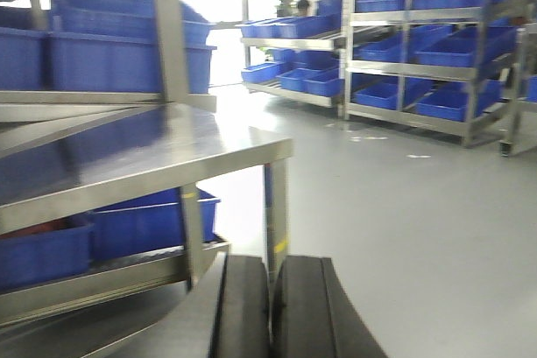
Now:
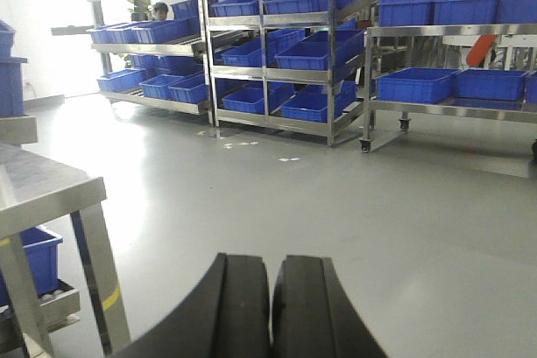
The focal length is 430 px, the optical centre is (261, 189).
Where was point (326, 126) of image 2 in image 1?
[463, 125]
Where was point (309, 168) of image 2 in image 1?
[439, 167]
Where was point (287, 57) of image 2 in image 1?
[429, 53]
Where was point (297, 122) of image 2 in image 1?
[431, 120]
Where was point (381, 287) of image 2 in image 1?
[503, 288]
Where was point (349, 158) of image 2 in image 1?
[486, 161]
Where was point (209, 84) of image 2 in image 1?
[344, 78]
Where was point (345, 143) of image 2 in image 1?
[483, 145]
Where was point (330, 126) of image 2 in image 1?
[468, 126]
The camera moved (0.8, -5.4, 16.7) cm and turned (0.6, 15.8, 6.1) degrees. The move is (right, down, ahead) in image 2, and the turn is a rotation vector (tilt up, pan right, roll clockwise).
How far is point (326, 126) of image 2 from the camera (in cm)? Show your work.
In image 1: (463, 125)
Lens distortion: small
Corrected for the turn = (463, 125) rotated by (-0.6, -15.8, -6.1) degrees = (325, 121)
Shift in y = 121 - 126 = -5 px, too small to triangulate
Depth by eye ≈ 321.3 cm
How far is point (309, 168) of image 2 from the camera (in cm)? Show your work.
In image 1: (439, 167)
Lens distortion: small
Corrected for the turn = (439, 167) rotated by (-0.6, -15.8, -6.1) degrees = (309, 161)
Shift in y = 161 - 168 = -7 px, too small to triangulate
Depth by eye ≈ 283.0 cm
